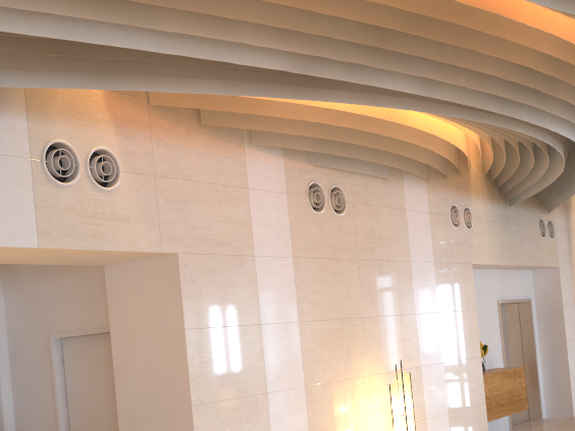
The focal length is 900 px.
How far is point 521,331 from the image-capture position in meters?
15.3

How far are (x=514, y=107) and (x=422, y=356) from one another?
4.15 meters

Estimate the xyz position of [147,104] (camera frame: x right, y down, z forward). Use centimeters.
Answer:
(-115, -91, 786)

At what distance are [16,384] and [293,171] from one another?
3.51m

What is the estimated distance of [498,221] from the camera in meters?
13.3

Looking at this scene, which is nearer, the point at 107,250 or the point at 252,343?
the point at 107,250

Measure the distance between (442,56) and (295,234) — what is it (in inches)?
123

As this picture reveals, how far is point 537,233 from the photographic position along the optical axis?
14594mm

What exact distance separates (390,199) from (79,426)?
14.5 ft

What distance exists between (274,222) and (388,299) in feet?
7.18

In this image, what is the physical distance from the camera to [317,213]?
9581mm

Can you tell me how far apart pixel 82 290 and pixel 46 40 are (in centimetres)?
343

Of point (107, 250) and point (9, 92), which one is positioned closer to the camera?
point (9, 92)

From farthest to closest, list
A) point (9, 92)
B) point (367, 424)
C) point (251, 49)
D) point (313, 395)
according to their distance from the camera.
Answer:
point (367, 424) → point (313, 395) → point (9, 92) → point (251, 49)

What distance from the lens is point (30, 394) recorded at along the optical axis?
923cm

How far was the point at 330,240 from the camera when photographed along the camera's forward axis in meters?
9.71

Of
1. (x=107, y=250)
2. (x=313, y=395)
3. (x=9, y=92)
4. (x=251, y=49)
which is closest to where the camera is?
(x=251, y=49)

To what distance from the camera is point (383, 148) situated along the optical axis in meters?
9.98

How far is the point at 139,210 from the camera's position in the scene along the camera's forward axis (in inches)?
298

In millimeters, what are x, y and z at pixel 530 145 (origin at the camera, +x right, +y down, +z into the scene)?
(2780, -817, 10263)

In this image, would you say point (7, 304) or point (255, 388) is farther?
point (7, 304)

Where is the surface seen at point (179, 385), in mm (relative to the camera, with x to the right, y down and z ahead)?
(-915, 1451, 7762)

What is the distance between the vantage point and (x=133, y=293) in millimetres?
8149
